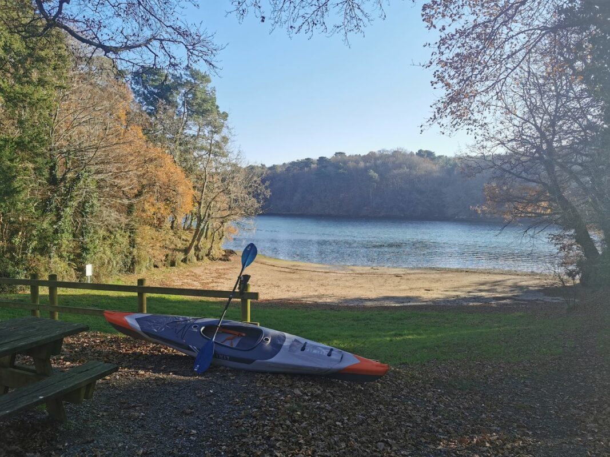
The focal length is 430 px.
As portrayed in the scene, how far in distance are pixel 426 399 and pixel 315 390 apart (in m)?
1.73

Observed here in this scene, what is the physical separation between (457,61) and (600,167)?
6672 mm

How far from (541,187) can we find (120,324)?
20519 mm

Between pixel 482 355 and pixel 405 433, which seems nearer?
pixel 405 433

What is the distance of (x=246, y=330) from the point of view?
21.4 feet

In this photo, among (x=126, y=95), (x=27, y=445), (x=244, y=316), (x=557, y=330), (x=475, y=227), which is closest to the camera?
(x=27, y=445)

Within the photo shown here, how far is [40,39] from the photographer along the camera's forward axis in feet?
26.5

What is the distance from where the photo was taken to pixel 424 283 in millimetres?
25438

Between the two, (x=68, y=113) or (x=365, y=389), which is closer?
(x=365, y=389)

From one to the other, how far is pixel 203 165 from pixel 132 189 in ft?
36.5

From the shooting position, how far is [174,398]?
15.7 feet

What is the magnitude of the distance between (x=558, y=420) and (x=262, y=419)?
4041mm

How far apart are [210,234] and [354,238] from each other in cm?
2719

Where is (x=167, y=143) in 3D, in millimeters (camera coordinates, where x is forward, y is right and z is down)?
(30031, -9563, -5932)

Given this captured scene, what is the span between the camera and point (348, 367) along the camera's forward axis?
567cm

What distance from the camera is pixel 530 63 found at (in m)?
11.1

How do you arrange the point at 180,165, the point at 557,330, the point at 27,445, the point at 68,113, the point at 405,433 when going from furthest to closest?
the point at 180,165 > the point at 68,113 > the point at 557,330 > the point at 405,433 > the point at 27,445

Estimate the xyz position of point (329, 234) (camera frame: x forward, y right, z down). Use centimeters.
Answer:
(6306, 350, 87)

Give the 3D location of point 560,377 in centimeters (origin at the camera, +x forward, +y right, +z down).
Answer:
(731, 432, 252)

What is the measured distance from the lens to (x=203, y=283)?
80.4ft

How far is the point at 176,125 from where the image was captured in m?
30.7

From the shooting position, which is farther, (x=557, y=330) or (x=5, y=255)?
(x=5, y=255)

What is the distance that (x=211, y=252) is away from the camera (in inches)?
1372
